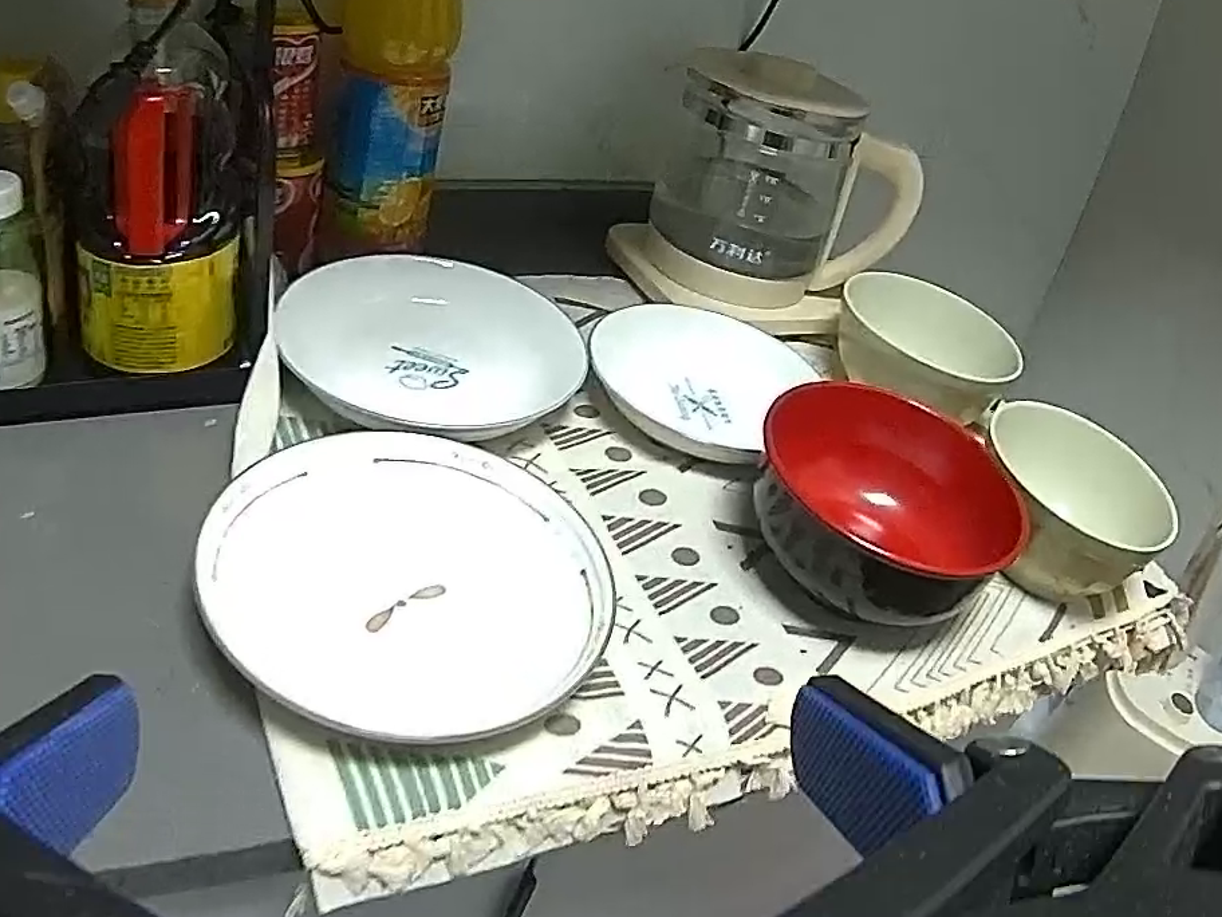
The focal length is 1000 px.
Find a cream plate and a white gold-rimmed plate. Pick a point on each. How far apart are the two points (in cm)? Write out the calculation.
Cream plate: pixel (401, 589), depth ≈ 48.7 cm
White gold-rimmed plate: pixel (401, 341), depth ≈ 66.6 cm
Gap in the image plane ≈ 14.1 cm
Depth gap = 66.6 - 48.7 = 17.9 cm
Straight-line distance = sqrt(gap in the image plane^2 + depth gap^2) = sqrt(14.1^2 + 17.9^2) = 22.8 cm
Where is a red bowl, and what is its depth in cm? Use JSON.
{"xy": [870, 461], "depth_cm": 58.2}
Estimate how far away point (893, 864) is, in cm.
7.3
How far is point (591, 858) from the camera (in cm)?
52.6
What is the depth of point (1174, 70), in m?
0.976
